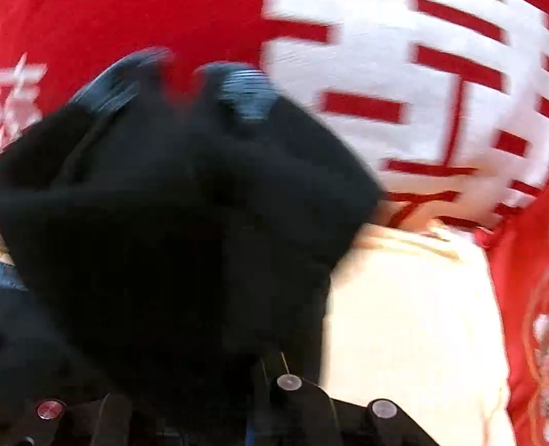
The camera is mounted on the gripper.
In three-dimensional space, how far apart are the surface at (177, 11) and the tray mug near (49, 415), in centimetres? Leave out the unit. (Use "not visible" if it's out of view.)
not visible
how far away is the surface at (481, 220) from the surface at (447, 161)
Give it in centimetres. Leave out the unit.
13.2
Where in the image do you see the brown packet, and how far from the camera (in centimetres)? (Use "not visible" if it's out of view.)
not visible
